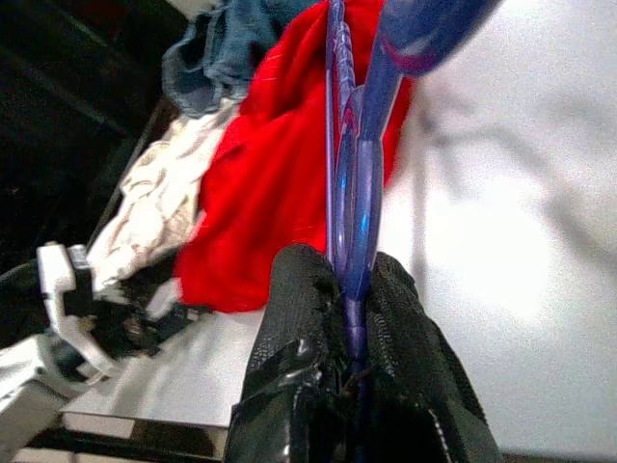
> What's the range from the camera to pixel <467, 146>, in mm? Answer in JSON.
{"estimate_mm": 198}
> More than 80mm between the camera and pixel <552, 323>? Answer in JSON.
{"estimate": true}
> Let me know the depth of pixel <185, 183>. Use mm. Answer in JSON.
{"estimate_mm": 502}
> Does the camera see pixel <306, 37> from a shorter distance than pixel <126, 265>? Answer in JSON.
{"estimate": true}
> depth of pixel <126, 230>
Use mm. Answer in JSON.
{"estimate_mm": 494}
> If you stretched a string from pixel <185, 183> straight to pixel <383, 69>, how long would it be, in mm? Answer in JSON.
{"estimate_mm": 476}
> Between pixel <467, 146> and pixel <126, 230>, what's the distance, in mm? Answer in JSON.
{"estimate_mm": 433}
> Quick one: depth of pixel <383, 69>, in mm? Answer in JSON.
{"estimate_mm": 58}
